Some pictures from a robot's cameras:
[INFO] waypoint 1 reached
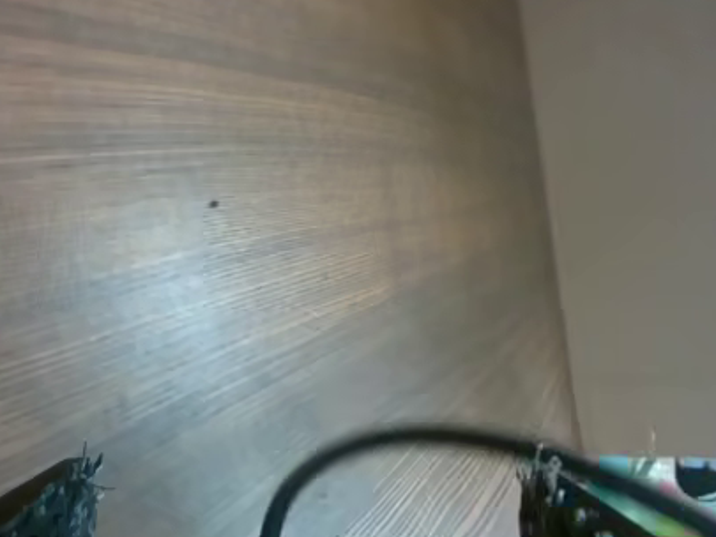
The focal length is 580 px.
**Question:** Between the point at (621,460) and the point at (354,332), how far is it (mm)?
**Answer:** 752

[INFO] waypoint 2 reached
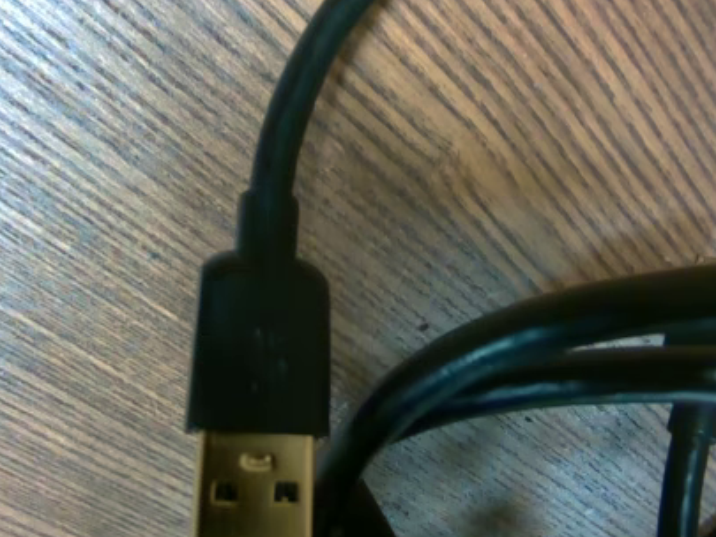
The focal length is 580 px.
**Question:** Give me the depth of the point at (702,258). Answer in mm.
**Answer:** 115

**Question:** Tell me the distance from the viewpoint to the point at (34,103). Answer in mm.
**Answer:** 81

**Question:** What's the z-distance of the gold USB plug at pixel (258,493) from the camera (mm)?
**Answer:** 66

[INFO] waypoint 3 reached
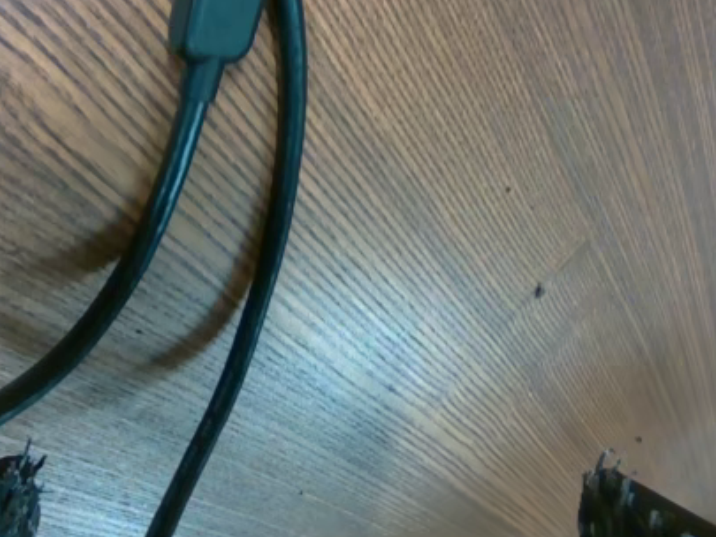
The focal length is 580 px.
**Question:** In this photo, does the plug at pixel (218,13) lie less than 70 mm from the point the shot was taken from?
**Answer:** nope

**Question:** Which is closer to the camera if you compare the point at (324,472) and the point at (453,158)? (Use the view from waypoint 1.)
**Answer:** point at (324,472)

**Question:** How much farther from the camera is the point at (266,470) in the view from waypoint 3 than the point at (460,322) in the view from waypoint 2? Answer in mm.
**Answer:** 65

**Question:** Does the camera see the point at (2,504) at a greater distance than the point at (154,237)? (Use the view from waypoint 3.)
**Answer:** nope

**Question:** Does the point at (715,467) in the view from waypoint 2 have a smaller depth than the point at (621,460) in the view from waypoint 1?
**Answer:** yep

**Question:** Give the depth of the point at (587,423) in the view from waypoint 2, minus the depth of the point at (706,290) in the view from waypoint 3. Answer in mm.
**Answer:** -172

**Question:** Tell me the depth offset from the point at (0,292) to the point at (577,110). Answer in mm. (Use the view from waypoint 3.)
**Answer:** 74

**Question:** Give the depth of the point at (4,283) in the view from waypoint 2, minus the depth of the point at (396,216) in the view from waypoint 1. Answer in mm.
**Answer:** -365

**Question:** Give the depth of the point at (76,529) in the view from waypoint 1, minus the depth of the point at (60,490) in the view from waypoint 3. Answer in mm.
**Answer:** -52

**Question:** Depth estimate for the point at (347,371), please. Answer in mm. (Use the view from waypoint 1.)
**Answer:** 366

